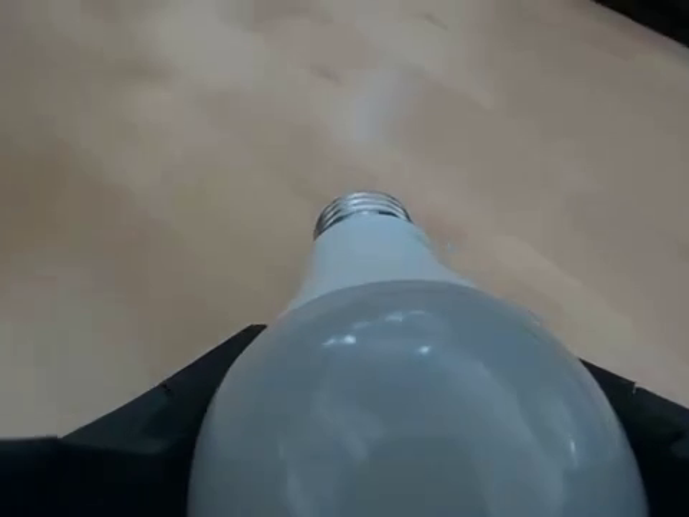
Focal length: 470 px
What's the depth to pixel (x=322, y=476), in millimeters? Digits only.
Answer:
56
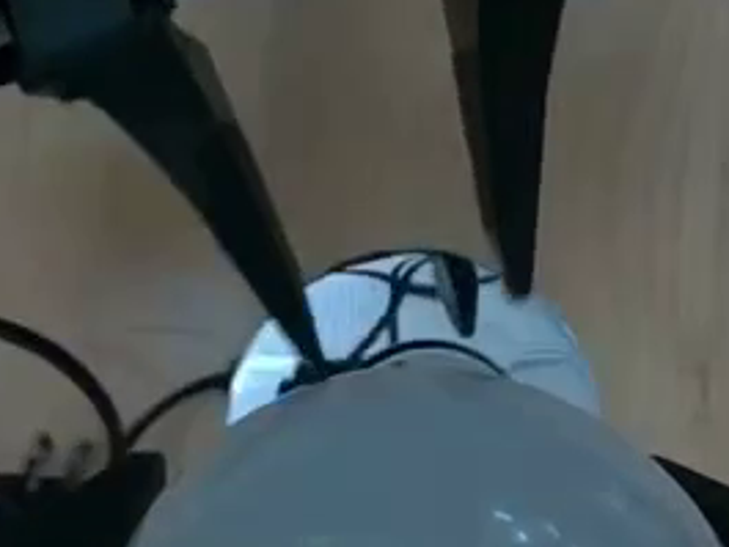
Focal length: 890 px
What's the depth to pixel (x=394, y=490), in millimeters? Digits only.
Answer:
68
